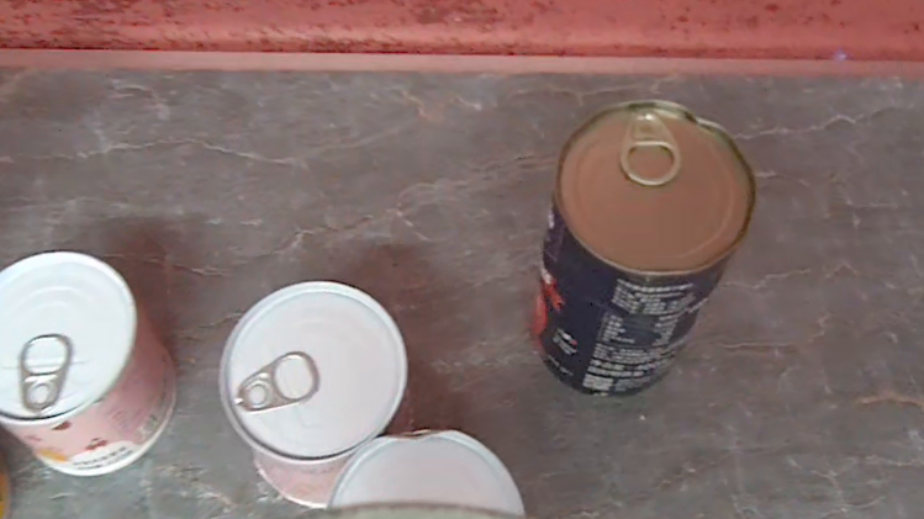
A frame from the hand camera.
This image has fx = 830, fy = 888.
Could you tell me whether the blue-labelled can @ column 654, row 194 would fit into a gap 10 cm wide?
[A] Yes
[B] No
A

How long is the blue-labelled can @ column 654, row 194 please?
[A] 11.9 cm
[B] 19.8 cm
A

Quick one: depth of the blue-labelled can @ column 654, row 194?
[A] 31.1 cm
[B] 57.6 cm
A

